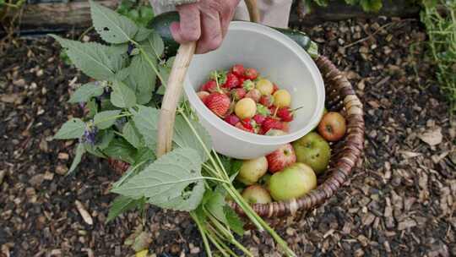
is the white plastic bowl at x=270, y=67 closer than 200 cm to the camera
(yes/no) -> Yes
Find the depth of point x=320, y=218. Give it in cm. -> ~117.8 cm
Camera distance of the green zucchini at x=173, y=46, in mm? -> ~1048 mm
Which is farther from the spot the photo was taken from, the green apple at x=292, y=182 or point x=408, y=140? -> Point x=408, y=140
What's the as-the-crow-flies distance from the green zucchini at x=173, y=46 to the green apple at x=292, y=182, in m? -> ~0.278 m
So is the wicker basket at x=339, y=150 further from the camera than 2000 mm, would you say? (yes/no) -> No
